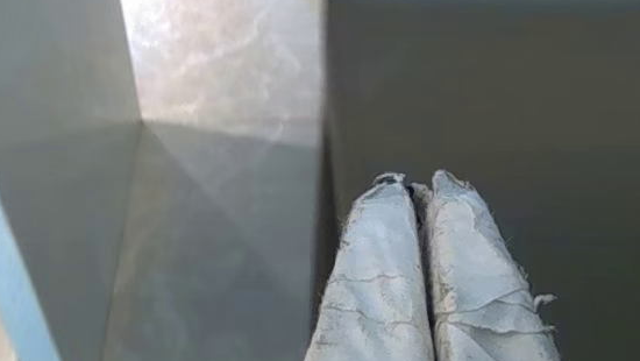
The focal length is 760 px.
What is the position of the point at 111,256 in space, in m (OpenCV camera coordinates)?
(-0.289, 0.106, 1.047)

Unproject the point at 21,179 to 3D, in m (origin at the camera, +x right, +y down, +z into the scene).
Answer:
(-0.274, 0.000, 0.703)

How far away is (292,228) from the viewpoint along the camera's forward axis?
1141 mm

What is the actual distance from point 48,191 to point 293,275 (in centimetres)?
39.6

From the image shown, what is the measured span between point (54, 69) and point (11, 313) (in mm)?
266

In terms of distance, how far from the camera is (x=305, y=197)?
1.19 metres

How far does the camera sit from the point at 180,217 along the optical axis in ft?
3.79

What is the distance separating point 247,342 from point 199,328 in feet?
0.22

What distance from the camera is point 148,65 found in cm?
146.3

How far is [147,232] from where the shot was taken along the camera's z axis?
44.54 inches

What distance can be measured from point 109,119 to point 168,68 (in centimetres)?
39.6

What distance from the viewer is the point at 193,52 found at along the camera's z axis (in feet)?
4.90

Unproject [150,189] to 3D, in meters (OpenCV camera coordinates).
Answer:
(-0.267, 0.014, 1.203)

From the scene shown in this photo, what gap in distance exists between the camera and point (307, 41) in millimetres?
1538

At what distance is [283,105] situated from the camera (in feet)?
4.51

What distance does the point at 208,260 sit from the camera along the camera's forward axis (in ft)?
3.57
